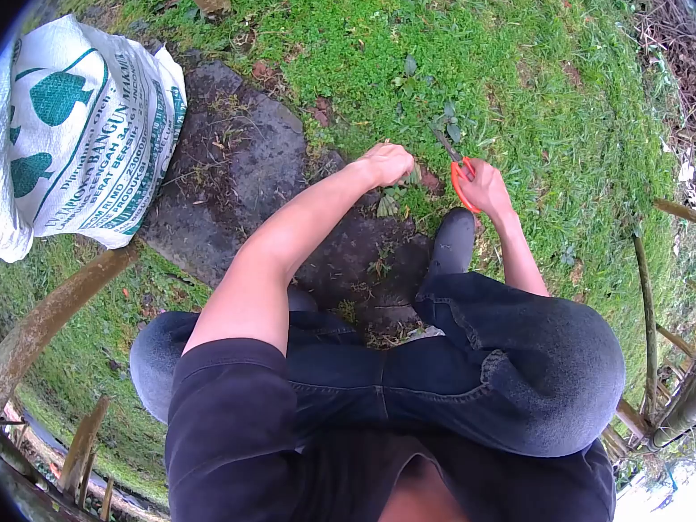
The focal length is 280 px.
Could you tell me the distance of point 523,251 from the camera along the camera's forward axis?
36.0 centimetres

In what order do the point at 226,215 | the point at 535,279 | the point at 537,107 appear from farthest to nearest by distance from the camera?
the point at 537,107 → the point at 226,215 → the point at 535,279

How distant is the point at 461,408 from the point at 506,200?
1.088ft

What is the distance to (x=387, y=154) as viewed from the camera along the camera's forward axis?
45.8 cm

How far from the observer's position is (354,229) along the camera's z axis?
53.8cm

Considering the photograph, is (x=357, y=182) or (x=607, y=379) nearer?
(x=607, y=379)

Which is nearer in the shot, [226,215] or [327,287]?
[226,215]

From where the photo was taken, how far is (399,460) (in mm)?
200

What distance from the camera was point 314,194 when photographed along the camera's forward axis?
1.115ft

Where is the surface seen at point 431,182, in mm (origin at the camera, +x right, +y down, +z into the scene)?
(184, -178, 582)

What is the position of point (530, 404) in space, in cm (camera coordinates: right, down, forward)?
(12.3, 9.8, 13.8)

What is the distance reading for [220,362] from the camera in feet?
0.60

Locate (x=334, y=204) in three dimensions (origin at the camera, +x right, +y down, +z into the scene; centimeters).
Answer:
(-1.8, -7.4, 35.6)

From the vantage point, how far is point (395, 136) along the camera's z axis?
51.7cm

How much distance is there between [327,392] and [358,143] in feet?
1.49

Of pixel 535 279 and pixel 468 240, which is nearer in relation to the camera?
pixel 535 279

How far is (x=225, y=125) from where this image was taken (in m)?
0.42

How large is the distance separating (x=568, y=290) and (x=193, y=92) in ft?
4.04

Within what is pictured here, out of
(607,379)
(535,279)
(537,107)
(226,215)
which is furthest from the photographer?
(537,107)

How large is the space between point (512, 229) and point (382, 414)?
337 millimetres

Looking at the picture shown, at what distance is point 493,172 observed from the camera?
403mm

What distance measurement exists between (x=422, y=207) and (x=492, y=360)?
437 millimetres

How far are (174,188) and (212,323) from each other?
39.5 cm
